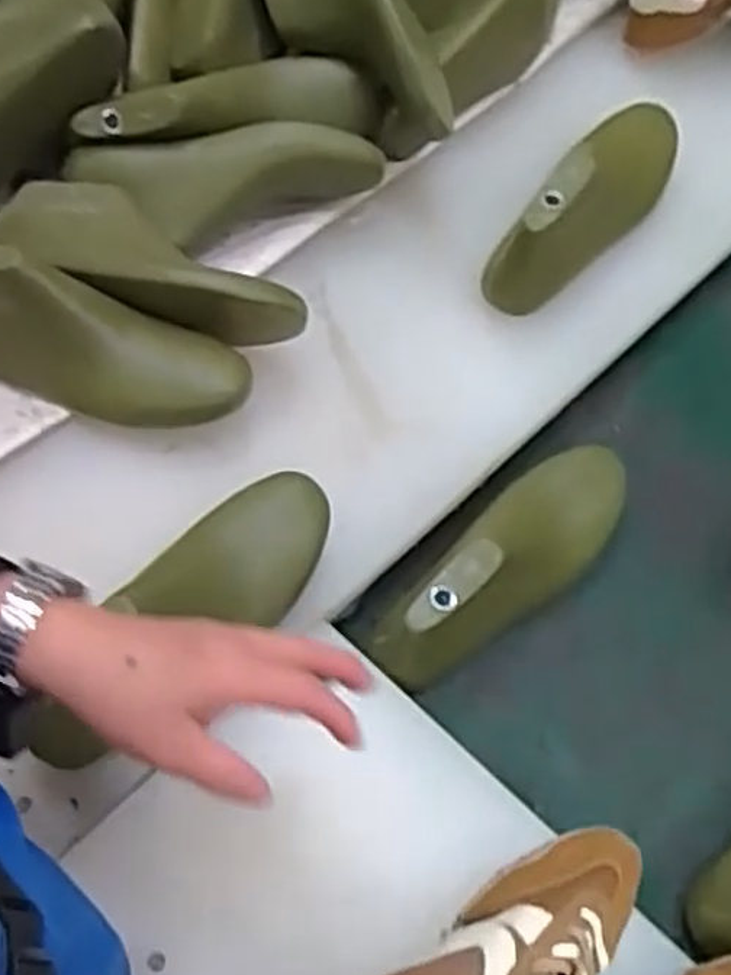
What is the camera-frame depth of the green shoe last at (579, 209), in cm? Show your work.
Edges: (483, 296), (675, 120)
Real size parallel to the image plane ≈ 20.2 cm
Size in the image = √((675 − 483)² + (296 − 120)²) = 260 px
Focal length ≈ 970 px
Depth = focal length × real size / size in the image = 970 × 20.2 / 260 = 75.4 cm
